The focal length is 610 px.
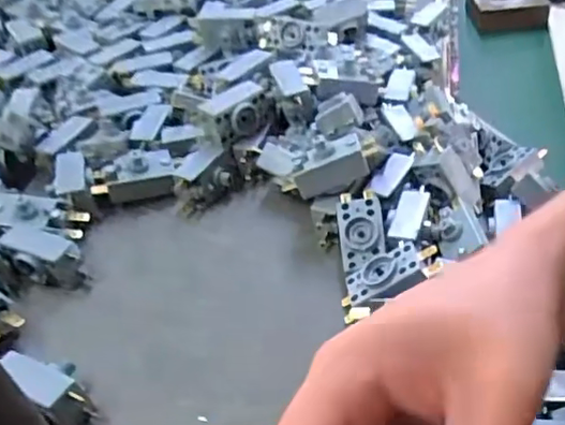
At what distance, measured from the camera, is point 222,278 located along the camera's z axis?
41.0cm

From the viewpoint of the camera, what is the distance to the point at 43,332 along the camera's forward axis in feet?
1.31

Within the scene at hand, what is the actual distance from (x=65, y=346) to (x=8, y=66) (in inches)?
11.93

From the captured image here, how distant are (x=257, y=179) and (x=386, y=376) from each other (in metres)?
0.33

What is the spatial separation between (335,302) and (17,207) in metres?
0.22

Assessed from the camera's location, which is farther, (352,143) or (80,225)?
(80,225)

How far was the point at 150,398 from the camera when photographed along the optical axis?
1.146ft

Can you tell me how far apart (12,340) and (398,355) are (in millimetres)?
299

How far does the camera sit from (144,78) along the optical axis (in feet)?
1.85

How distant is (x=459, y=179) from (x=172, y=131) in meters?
0.22

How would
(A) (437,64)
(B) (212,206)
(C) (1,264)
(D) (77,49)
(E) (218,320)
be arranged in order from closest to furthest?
(E) (218,320)
(C) (1,264)
(B) (212,206)
(A) (437,64)
(D) (77,49)

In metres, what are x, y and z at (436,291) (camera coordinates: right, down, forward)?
(0.049, 0.025, 0.187)

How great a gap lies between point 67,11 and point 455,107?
1.252ft

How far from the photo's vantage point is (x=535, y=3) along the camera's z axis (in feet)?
2.22

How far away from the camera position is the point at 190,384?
351 mm

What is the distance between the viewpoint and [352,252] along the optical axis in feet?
1.24

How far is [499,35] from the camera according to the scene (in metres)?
0.67

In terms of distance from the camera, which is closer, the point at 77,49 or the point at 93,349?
the point at 93,349

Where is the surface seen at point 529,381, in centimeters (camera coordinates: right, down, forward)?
(6.7, 4.6, 15.4)

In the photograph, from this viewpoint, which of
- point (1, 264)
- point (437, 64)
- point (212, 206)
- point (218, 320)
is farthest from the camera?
point (437, 64)

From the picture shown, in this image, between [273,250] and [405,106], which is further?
[405,106]

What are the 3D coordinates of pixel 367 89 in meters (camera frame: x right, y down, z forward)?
(0.067, -0.089, 0.479)

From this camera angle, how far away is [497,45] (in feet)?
2.20
